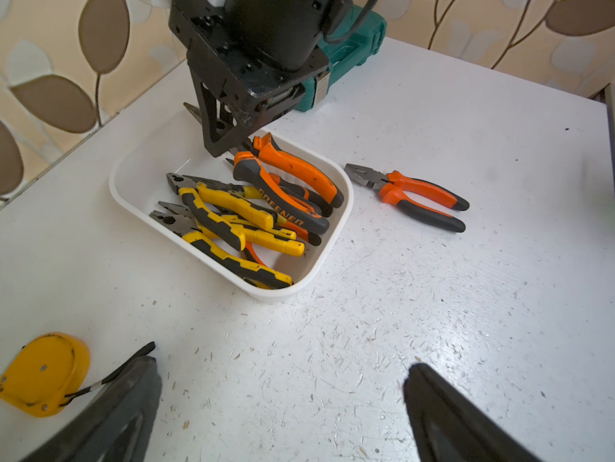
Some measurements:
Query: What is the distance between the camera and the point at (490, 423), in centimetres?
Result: Approximately 7.1 cm.
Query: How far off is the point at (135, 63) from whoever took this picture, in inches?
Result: Its depth is about 15.8 in.
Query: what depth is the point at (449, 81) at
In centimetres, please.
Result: 49.0 cm.
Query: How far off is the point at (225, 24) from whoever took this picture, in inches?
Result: That's 5.9 in.
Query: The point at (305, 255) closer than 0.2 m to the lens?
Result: no
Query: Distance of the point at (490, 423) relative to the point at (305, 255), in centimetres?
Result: ~23.6 cm
